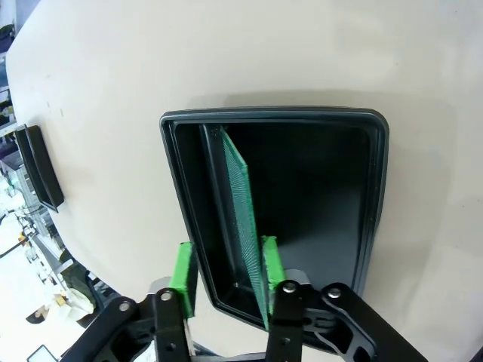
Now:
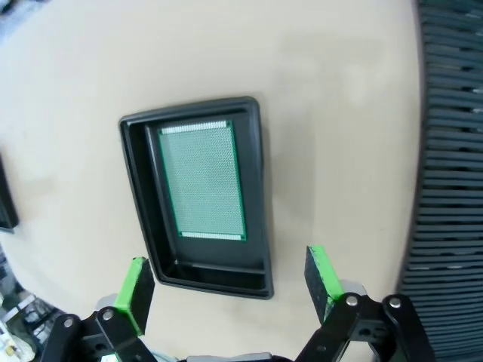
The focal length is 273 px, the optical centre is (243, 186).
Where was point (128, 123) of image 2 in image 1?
[175, 122]
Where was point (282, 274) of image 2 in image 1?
hidden
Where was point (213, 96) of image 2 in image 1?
[301, 91]
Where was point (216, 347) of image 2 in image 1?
out of view
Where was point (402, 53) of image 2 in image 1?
out of view
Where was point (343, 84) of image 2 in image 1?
out of view
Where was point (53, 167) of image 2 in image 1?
[92, 153]
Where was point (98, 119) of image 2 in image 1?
[138, 105]
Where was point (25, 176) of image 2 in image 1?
[65, 158]
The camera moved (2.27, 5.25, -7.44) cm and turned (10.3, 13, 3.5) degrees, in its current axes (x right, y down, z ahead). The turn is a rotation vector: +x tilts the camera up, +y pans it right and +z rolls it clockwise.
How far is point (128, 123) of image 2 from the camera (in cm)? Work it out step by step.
Same point in image 1: (175, 122)
Lens distortion: too large to triangulate
Depth by eye ≈ 23.8 cm
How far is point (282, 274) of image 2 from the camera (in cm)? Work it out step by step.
Same point in image 1: hidden, so can't triangulate
Depth by eye ≈ 27.6 cm
